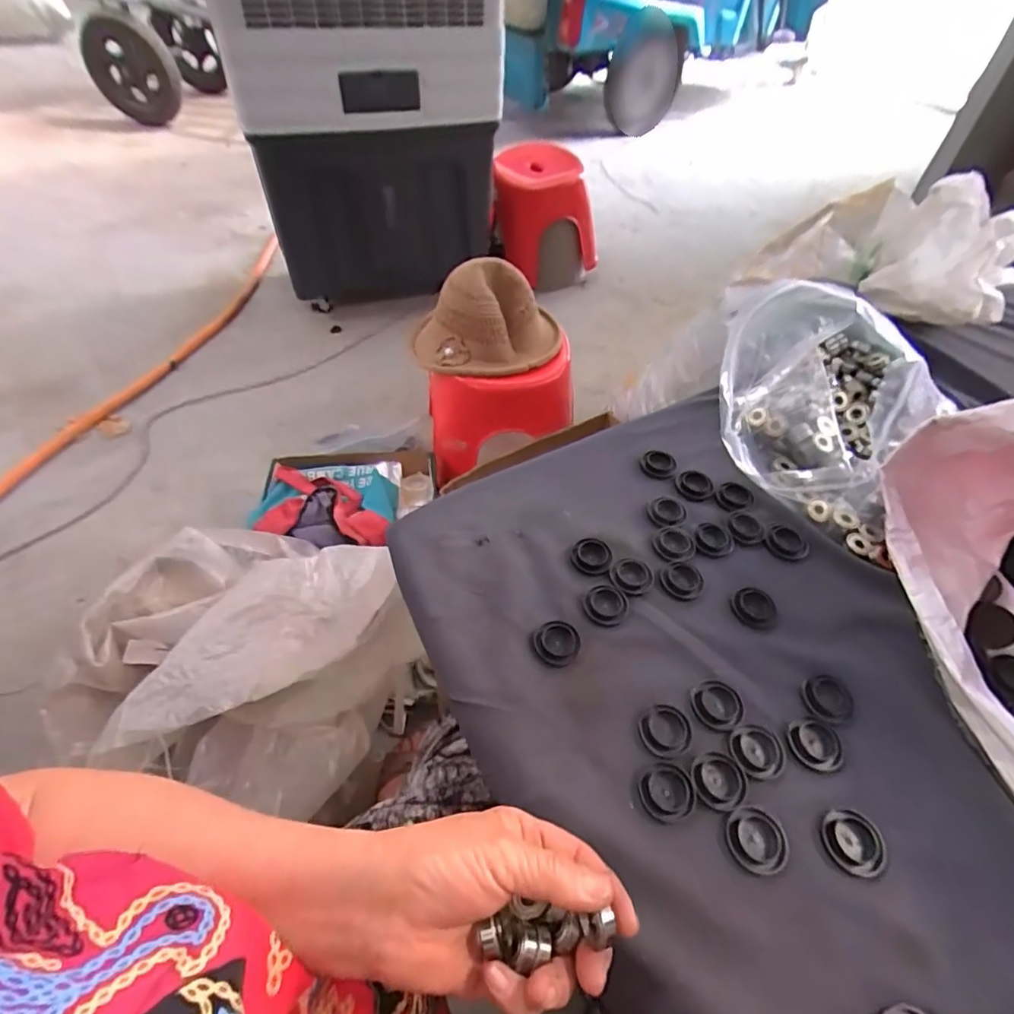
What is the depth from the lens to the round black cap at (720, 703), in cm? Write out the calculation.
Edge pixels: (692, 706), (742, 706)
True size parallel to the image plane ≈ 3.4 cm
Size in pixels = 742 - 692 = 50 px
Focal length ≈ 550 px
Depth = focal length × true size / size in pixels = 550 × 3.4 / 50 = 37.4 cm
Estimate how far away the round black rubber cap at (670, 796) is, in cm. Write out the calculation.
Edge pixels: (666, 763), (666, 823)
True size parallel to the image plane ≈ 3.6 cm
Size in pixels = 823 - 763 = 60 px
Depth = focal length × true size / size in pixels = 550 × 3.6 / 60 = 33.0 cm
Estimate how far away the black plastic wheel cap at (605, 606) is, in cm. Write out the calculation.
Edge pixels: (582, 605), (628, 605)
True size parallel to the image plane ≈ 3.5 cm
Size in pixels = 628 - 582 = 46 px
Depth = focal length × true size / size in pixels = 550 × 3.5 / 46 = 41.8 cm
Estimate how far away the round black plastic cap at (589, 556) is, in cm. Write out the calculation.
Edge pixels: (570, 556), (612, 556)
True size parallel to the image plane ≈ 3.4 cm
Size in pixels = 612 - 570 = 42 px
Depth = focal length × true size / size in pixels = 550 × 3.4 / 42 = 44.5 cm
